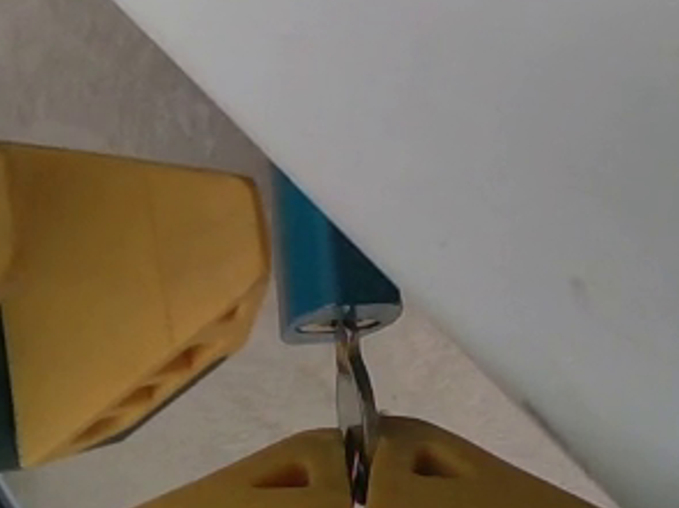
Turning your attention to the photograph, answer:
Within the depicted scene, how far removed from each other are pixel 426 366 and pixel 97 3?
0.514ft

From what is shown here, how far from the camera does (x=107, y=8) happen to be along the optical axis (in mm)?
257

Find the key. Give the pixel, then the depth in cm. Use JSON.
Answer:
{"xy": [357, 391], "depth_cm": 9.1}

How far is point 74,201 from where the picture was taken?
144 mm

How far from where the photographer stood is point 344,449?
8.9cm

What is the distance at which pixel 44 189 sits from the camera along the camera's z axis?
5.73 inches

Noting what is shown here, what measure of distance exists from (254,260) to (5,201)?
4.8cm

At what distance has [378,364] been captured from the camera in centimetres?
18.3

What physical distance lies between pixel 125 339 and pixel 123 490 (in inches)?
6.35

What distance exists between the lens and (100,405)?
0.149 meters

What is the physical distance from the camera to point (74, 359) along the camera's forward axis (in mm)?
150

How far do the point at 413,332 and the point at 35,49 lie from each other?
19.5 centimetres

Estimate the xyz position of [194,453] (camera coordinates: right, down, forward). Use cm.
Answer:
(-3.8, 5.2, 25.0)

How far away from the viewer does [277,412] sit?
8.45 inches

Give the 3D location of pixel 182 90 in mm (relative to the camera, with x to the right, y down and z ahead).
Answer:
(-40, -42, 228)
